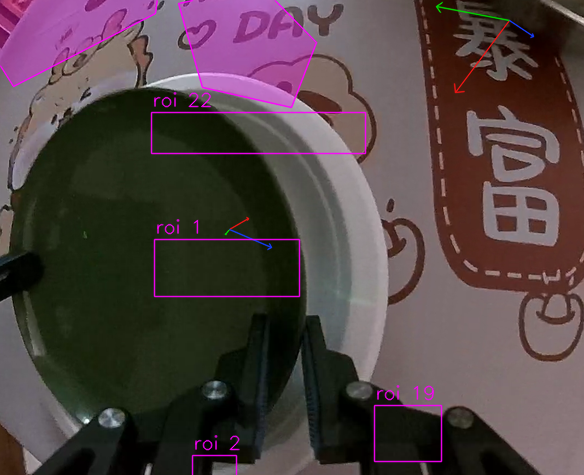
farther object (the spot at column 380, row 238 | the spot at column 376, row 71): The spot at column 376, row 71
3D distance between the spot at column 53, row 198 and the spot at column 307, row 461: 18 centimeters
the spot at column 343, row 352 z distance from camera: 12 centimeters
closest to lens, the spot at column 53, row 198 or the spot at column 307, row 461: The spot at column 307, row 461
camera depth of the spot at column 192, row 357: 13 centimeters
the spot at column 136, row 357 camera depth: 14 centimeters
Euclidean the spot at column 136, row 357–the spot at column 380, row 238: 12 centimeters
